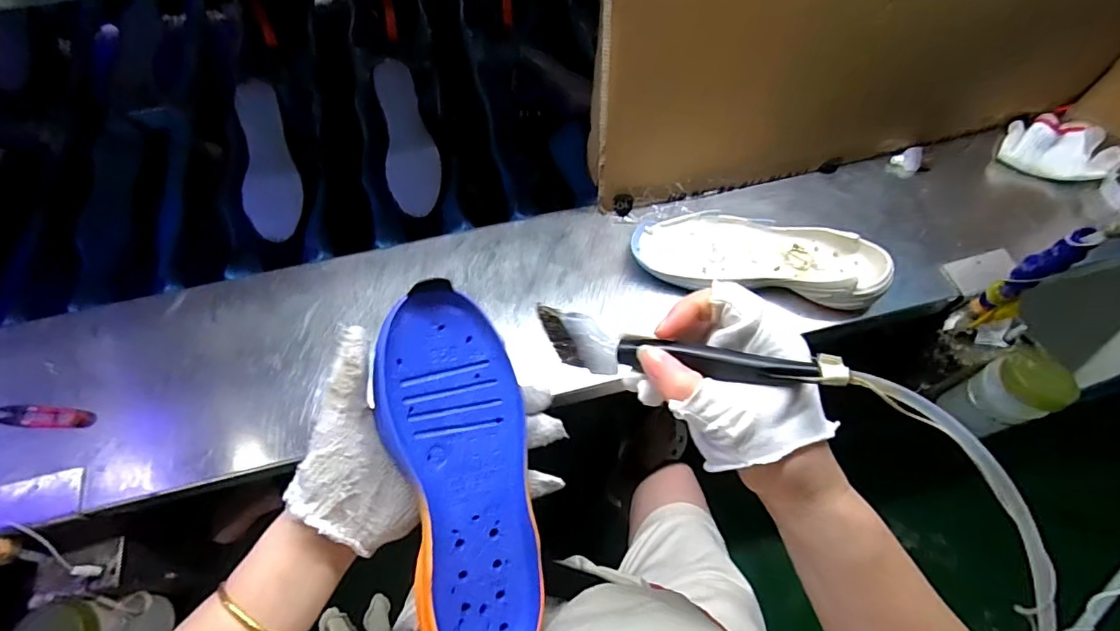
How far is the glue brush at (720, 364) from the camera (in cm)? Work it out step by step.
Edge pixels: (542, 328), (850, 383)
Physical size parallel to the image plane ≈ 16.7 cm
Size in the image = sqrt((850 - 542)^2 + (383 - 328)^2) = 313 px
Focal length ≈ 520 px
Distance = focal length * physical size / size in the image = 520 * 16.7 / 313 = 27.7 cm
